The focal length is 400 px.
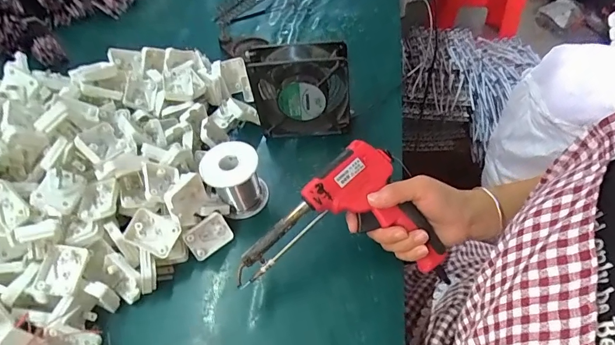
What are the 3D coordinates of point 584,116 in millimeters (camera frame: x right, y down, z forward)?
(644, -131, 912)

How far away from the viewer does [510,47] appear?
3.513 ft

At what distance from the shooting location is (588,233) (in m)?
0.21

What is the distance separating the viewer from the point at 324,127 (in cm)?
55.0

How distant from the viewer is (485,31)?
5.930 ft

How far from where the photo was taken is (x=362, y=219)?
40.2 centimetres

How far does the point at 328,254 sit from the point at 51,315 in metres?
0.28

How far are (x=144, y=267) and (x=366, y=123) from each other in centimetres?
33.6

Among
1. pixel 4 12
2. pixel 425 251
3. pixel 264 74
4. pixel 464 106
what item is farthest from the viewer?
pixel 464 106

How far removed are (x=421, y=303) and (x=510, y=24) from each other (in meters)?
1.38

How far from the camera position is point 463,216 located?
1.281ft

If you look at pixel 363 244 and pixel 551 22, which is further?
pixel 551 22

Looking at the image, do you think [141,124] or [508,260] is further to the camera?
[141,124]

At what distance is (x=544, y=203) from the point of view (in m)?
0.25

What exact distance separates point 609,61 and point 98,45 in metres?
1.08

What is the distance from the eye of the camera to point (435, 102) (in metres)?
1.00

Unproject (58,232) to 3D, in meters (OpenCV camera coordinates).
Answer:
(-0.249, 0.061, 0.411)

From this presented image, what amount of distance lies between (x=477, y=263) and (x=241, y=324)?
31.3cm

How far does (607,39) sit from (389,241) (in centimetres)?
180.8

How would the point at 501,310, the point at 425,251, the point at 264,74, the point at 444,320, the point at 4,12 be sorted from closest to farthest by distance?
1. the point at 501,310
2. the point at 425,251
3. the point at 444,320
4. the point at 264,74
5. the point at 4,12

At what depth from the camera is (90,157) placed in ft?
1.45

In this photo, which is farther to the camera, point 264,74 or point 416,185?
point 264,74

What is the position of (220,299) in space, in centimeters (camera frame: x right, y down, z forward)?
(-9.3, 13.7, 42.7)
